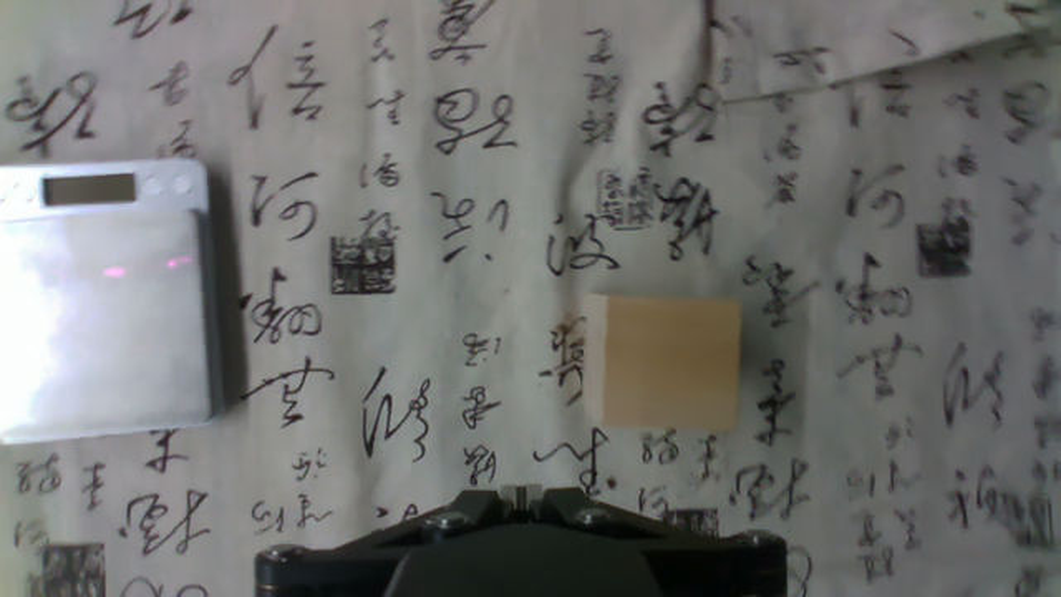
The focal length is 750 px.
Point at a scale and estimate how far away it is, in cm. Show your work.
Location: (108, 315)
Edge pixels: (100, 164), (112, 434)
Span in the image = sqrt((112 - 100)**2 + (434 - 164)**2) = 270 px
Actual span ~ 12.5 cm
Depth = focal length * actual span / span in the image = 750 * 12.5 / 270 = 34.7 cm
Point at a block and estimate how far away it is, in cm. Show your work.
Location: (660, 340)
Edge pixels: (659, 426), (663, 299)
Span in the image = sqrt((663 - 659)**2 + (426 - 299)**2) = 127 px
Actual span ~ 5.6 cm
Depth = focal length * actual span / span in the image = 750 * 5.6 / 127 = 33.1 cm
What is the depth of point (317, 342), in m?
0.37
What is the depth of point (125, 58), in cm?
35.5
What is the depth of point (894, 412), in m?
0.40
